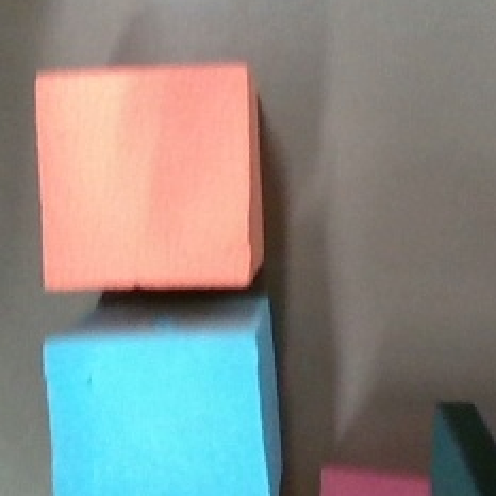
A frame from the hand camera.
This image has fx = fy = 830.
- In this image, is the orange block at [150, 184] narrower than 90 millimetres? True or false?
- true
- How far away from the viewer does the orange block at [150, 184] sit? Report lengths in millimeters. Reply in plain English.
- I'd say 226 millimetres.
